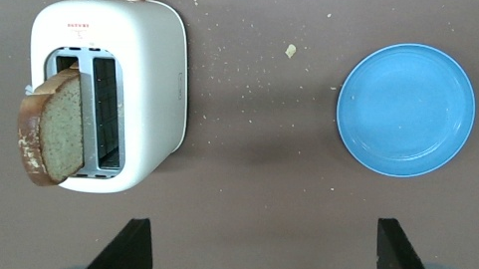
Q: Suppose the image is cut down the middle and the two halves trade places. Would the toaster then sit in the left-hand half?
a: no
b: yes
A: a: no
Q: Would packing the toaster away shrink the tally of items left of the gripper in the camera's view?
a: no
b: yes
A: b: yes
